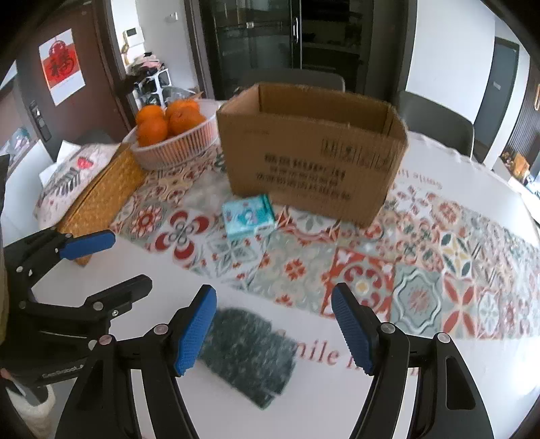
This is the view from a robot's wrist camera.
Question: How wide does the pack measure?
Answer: 2.8 inches.

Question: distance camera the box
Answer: 9.0 inches.

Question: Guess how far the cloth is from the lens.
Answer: 7.2 inches.

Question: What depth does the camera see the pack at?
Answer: 11.3 inches.

